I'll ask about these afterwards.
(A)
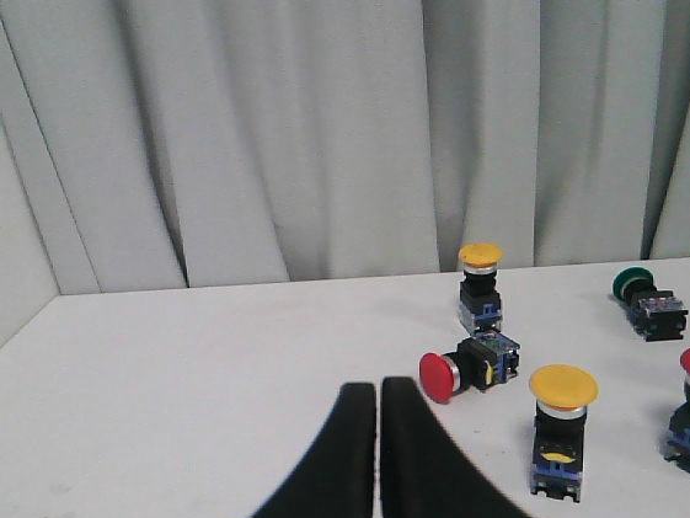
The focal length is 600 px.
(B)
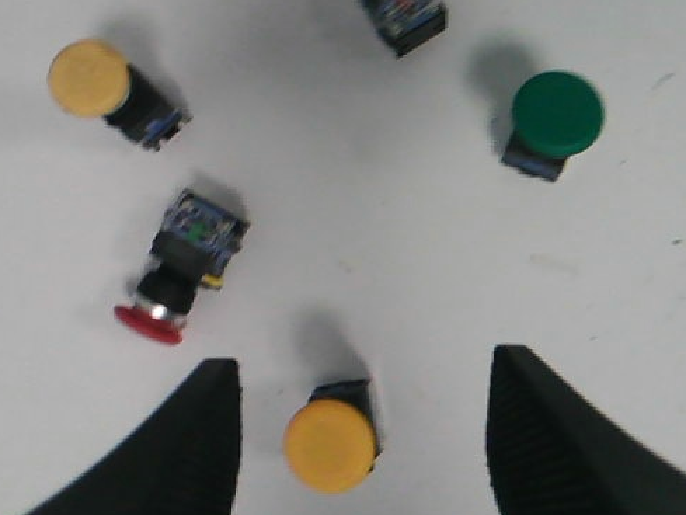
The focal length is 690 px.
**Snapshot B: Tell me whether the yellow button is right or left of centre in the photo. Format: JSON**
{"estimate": "left"}

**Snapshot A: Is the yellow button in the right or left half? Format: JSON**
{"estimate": "right"}

